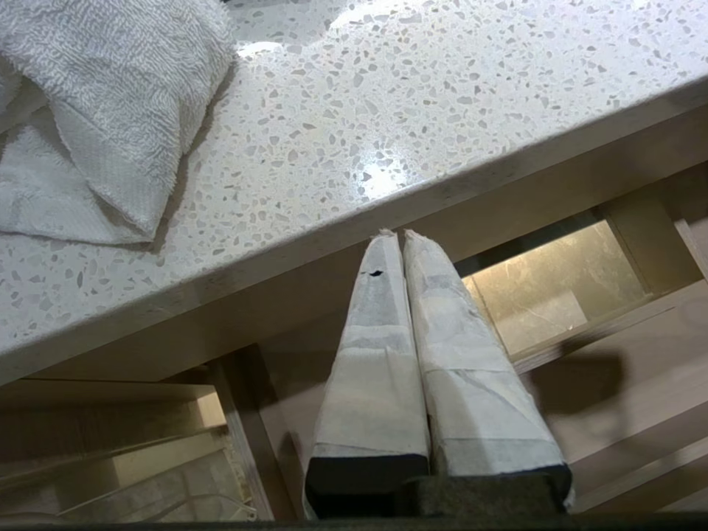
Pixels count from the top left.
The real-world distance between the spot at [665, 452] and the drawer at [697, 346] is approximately 8.4 in.
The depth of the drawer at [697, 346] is 28.8 in.
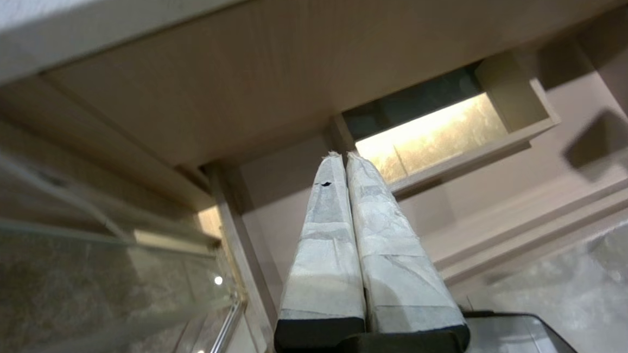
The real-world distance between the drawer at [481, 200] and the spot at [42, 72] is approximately 30.7 in.
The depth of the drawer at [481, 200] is 30.3 in.
